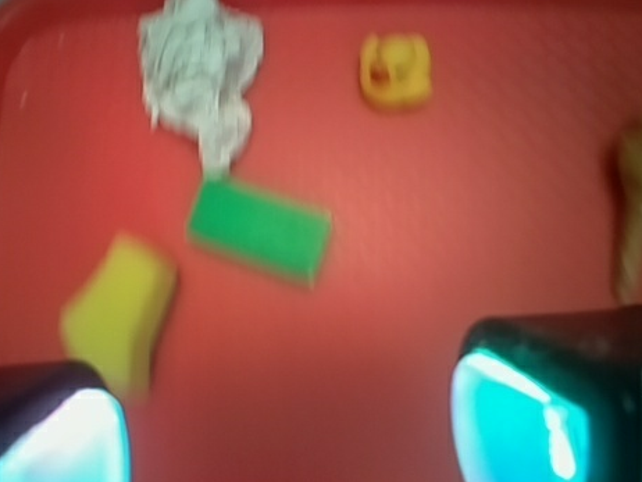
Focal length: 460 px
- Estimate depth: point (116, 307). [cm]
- 18.9 cm
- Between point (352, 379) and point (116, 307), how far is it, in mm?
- 108 mm
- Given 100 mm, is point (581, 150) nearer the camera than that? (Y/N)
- N
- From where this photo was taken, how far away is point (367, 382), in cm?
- 20.8 cm
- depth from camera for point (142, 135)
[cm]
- 21.9 cm
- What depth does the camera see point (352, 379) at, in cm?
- 20.8 cm
